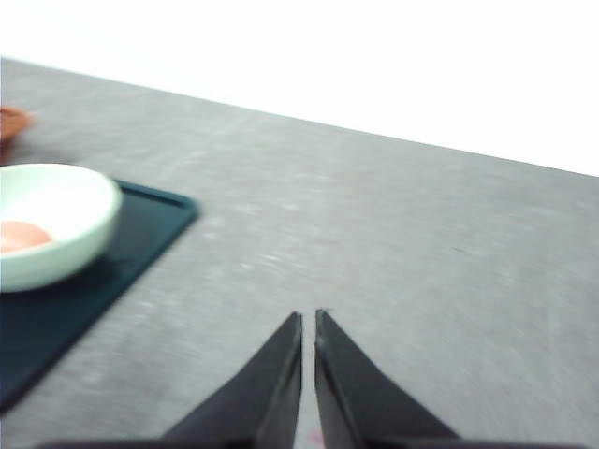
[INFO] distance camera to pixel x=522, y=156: 67.1 cm.
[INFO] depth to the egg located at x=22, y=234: 31.4 cm.
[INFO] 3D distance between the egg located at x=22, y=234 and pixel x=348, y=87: 50.9 cm.
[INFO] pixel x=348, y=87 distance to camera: 67.8 cm.
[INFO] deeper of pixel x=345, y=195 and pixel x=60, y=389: Pixel x=345, y=195.
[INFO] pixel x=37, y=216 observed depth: 36.5 cm.
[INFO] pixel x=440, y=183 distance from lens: 57.6 cm.
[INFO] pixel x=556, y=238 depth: 49.0 cm.
